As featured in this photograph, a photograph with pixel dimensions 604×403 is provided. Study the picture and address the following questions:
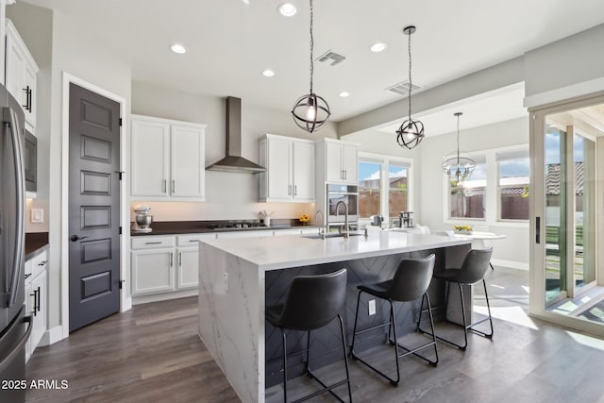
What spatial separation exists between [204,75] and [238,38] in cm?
113

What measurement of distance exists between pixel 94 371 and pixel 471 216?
719 centimetres

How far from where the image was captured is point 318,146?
553 centimetres

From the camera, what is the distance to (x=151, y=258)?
384cm

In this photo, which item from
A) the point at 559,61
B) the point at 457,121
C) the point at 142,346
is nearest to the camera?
the point at 142,346

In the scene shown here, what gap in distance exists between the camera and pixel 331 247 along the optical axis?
89.2 inches

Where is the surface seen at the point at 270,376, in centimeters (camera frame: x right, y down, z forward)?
(-22, 123, 212)

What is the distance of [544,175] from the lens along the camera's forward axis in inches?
132

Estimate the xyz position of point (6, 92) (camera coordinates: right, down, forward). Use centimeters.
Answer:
(-141, -52, 142)

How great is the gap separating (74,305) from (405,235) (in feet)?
11.1

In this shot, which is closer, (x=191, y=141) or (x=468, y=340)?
(x=468, y=340)

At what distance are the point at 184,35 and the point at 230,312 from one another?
279cm

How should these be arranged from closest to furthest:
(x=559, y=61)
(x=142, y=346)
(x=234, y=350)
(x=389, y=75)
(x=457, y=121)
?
(x=234, y=350)
(x=142, y=346)
(x=559, y=61)
(x=389, y=75)
(x=457, y=121)

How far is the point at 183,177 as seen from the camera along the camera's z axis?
4352 millimetres

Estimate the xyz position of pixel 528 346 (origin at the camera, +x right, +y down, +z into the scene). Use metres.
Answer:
(2.02, 1.29, 2.66)

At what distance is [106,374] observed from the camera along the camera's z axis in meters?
2.23

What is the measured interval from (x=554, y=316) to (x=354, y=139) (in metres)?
4.65

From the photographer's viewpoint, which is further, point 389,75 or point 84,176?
point 389,75

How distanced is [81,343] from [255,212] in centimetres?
306

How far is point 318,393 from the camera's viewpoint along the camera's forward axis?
73.9 inches

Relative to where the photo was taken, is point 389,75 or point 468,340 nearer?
point 468,340

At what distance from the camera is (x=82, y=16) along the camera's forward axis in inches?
111

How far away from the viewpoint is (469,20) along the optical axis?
2818 mm
